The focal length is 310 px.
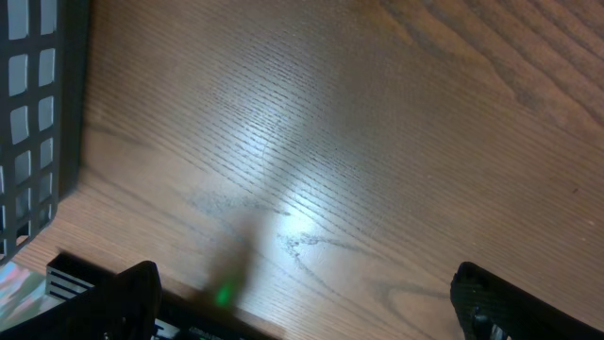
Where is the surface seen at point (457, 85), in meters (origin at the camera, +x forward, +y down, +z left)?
(0.228, -0.064, -0.114)

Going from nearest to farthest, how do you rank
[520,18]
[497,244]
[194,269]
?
[520,18], [497,244], [194,269]

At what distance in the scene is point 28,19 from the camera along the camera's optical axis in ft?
0.582

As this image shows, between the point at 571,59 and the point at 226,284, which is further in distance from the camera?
the point at 226,284

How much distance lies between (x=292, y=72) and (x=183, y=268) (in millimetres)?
265

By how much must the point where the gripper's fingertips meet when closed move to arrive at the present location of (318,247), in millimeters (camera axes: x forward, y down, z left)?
(223, 46, -16)

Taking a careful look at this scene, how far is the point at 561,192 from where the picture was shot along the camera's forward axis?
254 mm

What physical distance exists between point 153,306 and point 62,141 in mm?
246

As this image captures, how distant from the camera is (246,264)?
13.57 inches

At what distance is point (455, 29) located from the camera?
21.1 centimetres

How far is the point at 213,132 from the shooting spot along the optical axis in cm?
27.4

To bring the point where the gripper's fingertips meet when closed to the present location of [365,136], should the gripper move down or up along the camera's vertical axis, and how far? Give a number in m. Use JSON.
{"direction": "up", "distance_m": 0.062}

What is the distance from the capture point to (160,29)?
23.9cm

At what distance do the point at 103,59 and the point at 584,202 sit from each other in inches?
16.68

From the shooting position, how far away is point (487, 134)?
241 millimetres

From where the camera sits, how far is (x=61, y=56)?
0.216 meters

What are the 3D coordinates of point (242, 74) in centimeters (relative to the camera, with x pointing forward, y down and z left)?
(24.6, -7.8, 5.0)

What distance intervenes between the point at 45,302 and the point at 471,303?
1.724 ft

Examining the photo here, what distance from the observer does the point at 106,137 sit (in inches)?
11.51

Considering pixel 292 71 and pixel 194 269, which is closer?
pixel 292 71

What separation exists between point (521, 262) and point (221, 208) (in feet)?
0.978

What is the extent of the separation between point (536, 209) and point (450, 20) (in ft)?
0.588

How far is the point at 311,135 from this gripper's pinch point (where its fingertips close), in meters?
0.179

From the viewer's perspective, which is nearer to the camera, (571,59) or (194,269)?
(571,59)

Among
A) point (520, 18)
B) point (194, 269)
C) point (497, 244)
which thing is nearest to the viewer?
point (520, 18)

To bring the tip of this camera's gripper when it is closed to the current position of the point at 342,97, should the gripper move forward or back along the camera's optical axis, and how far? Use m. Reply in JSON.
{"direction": "forward", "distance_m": 0.149}

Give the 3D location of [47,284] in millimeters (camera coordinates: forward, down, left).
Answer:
(385, 145, 326)
